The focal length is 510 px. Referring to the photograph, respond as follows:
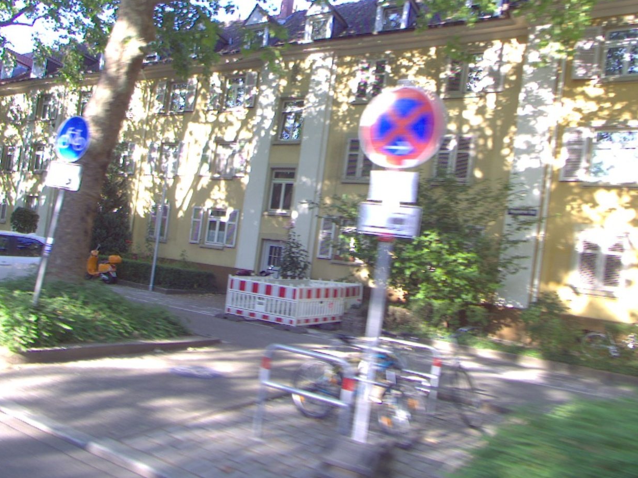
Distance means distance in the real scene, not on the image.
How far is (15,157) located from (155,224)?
42.4 feet

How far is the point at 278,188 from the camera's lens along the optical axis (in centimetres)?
2269

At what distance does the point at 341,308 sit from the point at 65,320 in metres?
8.49

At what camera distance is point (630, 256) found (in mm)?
14235

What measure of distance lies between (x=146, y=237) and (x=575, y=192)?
16.1 meters

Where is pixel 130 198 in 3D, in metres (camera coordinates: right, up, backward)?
(-9.29, 1.89, -25.31)

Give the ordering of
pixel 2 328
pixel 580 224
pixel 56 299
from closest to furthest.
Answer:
pixel 2 328 → pixel 56 299 → pixel 580 224

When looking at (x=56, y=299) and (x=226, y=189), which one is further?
(x=226, y=189)

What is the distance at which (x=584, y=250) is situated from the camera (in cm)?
1482

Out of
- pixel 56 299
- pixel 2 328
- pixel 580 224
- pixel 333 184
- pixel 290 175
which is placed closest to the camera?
pixel 2 328

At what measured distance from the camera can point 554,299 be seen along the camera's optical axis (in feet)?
42.9

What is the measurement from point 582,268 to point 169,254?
16951 millimetres

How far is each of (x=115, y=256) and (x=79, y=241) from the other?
11.2m

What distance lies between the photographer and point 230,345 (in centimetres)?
908

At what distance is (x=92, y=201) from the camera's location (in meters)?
8.53

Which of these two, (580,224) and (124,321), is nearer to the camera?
(124,321)

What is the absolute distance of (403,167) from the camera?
3.84 metres

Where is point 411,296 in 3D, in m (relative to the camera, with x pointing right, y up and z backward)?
(2.63, -1.60, -14.61)

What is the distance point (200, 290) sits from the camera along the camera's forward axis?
1968cm

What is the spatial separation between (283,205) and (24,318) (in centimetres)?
1492

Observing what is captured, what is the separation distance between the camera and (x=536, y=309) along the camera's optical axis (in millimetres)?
12940

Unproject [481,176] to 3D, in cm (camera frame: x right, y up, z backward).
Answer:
(531, 193, -1705)

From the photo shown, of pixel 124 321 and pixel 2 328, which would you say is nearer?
pixel 2 328
